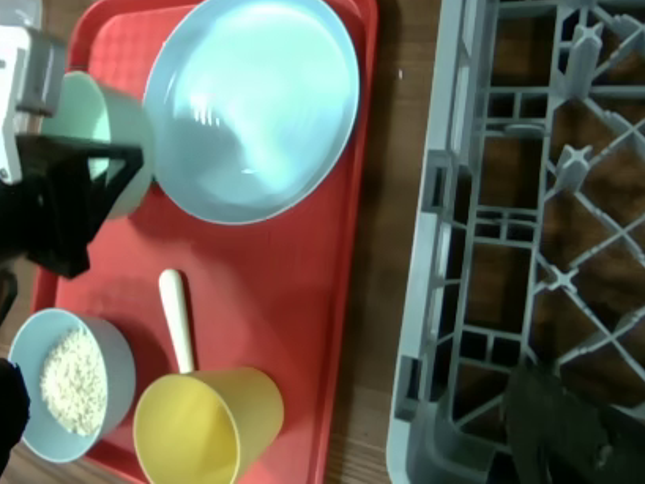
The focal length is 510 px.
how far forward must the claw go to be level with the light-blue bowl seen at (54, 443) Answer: 228 millimeters.
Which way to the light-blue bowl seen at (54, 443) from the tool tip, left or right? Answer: Left.
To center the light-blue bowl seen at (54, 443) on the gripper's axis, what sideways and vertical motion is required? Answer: Left 174 millimeters, down 291 millimeters.
